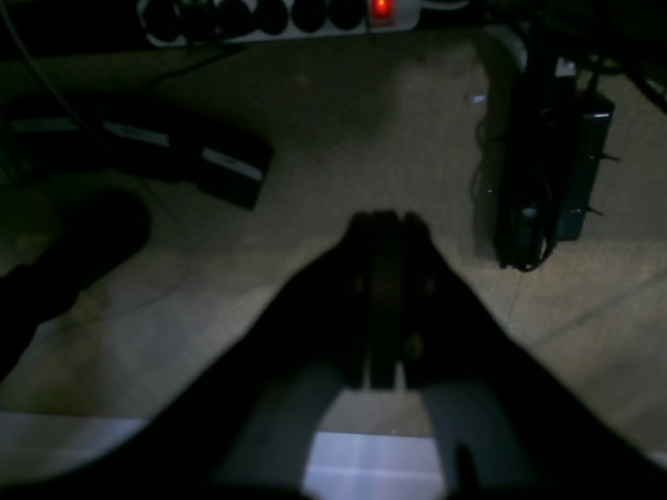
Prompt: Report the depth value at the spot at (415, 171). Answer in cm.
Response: 66.6

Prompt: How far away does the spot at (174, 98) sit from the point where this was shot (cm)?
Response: 66.3

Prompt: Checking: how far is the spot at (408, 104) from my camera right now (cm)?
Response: 61.0

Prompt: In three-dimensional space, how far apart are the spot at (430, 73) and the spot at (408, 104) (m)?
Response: 0.051

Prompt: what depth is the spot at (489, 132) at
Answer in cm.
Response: 61.2

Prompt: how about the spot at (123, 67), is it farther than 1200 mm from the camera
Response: no

